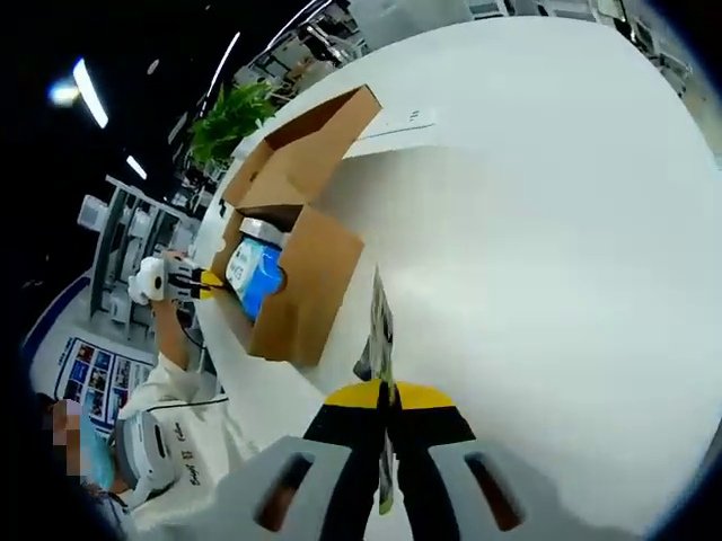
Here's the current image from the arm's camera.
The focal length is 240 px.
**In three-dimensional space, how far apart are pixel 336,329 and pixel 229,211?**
83.0 centimetres.

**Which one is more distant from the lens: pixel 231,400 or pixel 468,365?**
Pixel 231,400.

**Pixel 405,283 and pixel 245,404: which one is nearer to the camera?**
Pixel 405,283.

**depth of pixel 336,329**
25.4 centimetres.

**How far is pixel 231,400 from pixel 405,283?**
43.2 centimetres.

